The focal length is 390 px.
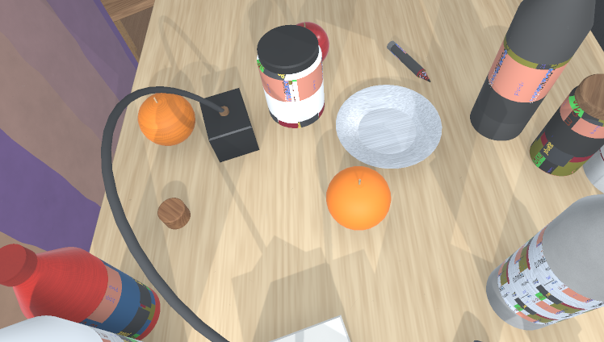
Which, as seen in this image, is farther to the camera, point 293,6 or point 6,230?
point 293,6

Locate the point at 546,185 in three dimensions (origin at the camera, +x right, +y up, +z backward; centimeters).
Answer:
(32.8, -1.9, -51.7)

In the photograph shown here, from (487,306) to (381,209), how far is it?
0.539 ft

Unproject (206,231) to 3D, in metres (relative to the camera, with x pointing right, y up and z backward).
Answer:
(-0.129, -0.082, -0.526)

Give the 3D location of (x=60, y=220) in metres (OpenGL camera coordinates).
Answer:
(-0.408, -0.084, -0.664)

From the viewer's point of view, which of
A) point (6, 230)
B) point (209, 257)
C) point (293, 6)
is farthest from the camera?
point (293, 6)

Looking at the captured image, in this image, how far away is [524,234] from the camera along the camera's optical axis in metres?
0.487

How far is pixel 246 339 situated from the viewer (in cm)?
45.4

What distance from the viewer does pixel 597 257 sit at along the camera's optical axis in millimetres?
274

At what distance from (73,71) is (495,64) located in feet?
2.328

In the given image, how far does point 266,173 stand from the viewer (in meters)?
0.564

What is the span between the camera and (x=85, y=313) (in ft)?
1.155

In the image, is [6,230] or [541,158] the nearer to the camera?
[541,158]

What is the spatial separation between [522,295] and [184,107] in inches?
18.78

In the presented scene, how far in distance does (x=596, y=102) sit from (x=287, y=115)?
37.2 cm

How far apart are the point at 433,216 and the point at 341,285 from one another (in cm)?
15.1

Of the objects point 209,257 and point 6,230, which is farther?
point 6,230

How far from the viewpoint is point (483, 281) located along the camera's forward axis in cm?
46.3

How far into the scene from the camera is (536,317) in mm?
384

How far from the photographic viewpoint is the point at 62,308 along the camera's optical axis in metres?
0.333

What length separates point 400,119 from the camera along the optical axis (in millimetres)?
587

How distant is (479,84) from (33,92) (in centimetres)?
70.8

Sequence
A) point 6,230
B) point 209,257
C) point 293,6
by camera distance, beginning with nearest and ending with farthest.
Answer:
point 209,257
point 6,230
point 293,6
